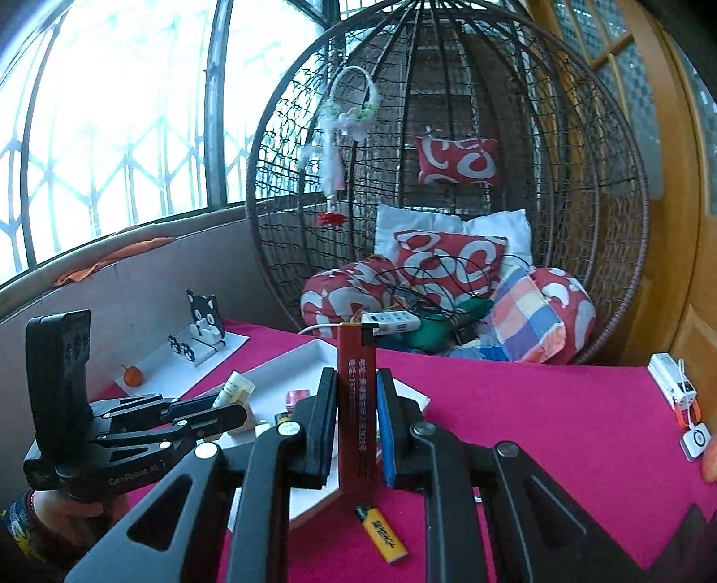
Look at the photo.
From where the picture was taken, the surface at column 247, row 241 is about 82.8 centimeters away.
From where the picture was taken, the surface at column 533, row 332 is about 46.9 centimeters away.
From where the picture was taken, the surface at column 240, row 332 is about 62.3 centimeters away.
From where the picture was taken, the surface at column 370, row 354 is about 11.8 centimeters away.
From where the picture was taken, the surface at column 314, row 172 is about 80.3 centimeters away.
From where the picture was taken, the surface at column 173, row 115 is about 61.6 centimeters away.
